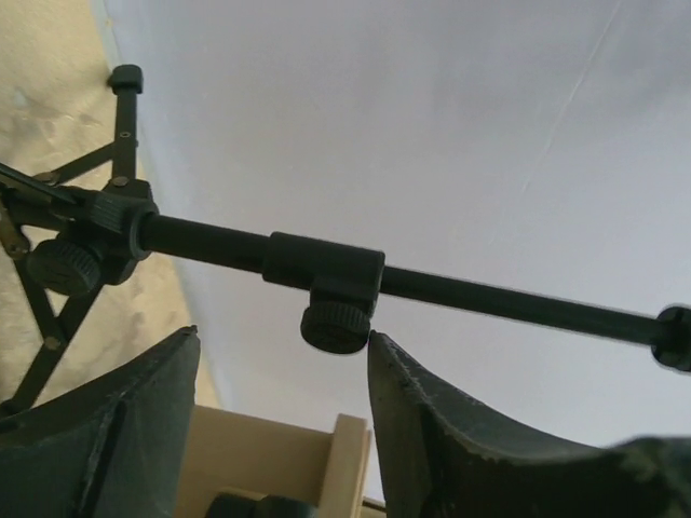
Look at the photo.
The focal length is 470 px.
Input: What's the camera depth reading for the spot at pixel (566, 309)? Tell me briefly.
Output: 15.7 cm or so.
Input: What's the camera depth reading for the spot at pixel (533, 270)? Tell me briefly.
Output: 33.0 cm or so.
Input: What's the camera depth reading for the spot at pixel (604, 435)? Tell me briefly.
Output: 47.6 cm or so.
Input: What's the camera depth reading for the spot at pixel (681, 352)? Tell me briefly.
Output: 15.3 cm or so.
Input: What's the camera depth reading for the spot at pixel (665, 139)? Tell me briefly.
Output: 24.0 cm or so.
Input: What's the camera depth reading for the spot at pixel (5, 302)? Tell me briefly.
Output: 19.4 cm or so.
